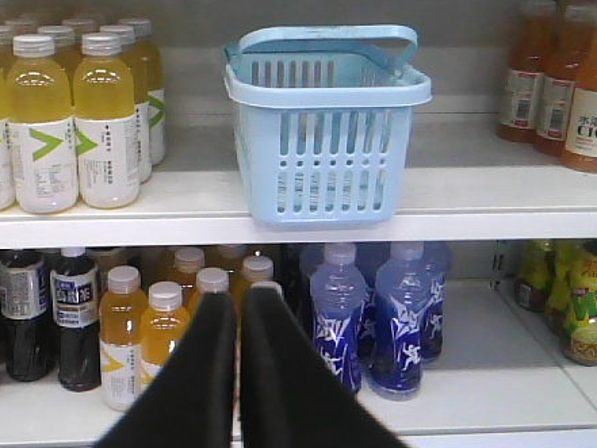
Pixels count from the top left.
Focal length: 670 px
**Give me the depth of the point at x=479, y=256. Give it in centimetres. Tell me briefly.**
120.7cm from the camera.

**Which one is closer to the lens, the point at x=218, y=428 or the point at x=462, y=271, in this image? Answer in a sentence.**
The point at x=218, y=428 is closer to the camera.

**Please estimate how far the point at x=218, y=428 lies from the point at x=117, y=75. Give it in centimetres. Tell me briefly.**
~64.1cm

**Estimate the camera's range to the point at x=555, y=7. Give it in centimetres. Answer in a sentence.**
That's 94.0cm.

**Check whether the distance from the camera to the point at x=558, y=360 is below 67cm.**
no

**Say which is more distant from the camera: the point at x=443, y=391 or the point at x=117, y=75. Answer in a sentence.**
That would be the point at x=443, y=391.

